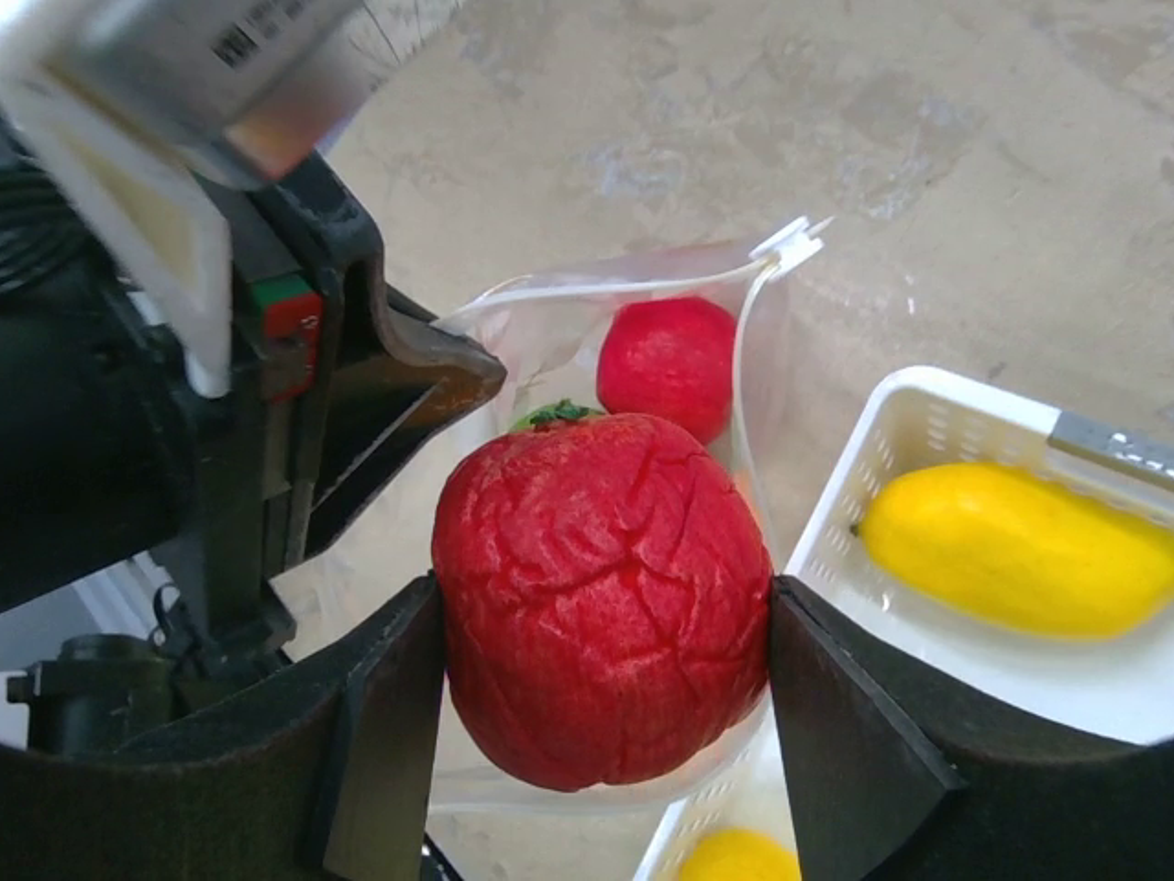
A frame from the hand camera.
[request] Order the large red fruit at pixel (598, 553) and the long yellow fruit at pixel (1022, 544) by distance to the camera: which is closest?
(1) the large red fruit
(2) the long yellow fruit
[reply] 1
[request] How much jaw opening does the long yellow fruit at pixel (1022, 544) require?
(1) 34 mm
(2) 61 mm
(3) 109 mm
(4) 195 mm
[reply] 2
